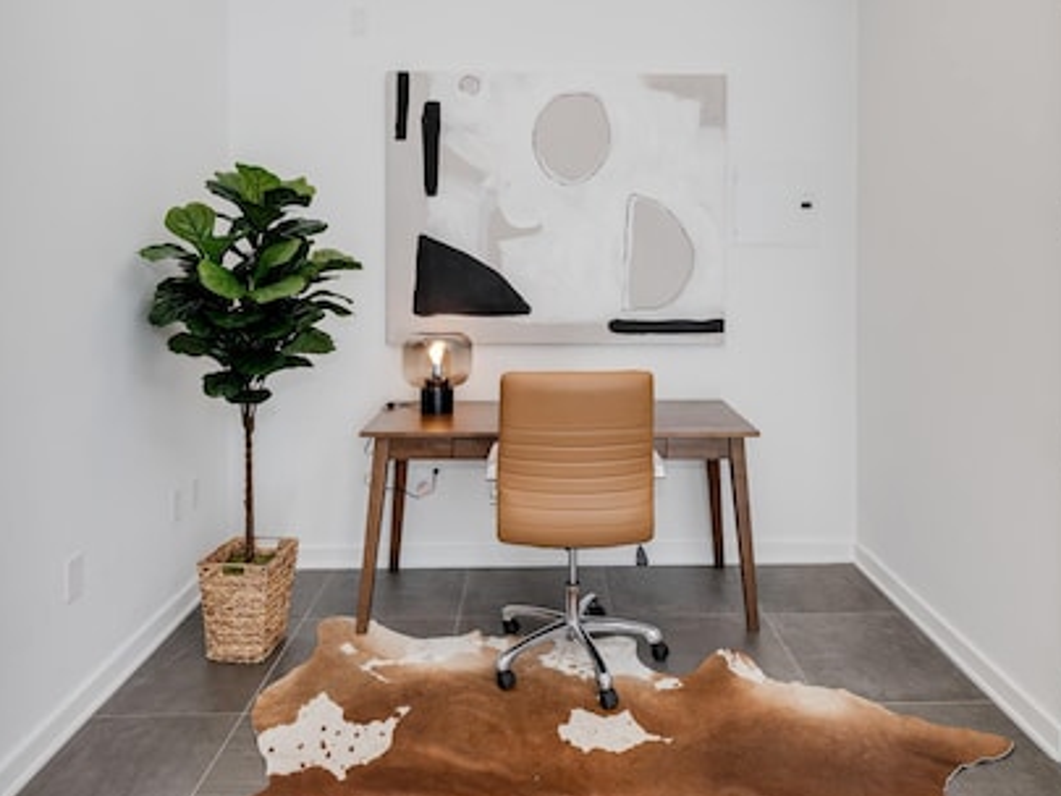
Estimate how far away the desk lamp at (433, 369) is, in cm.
330.9
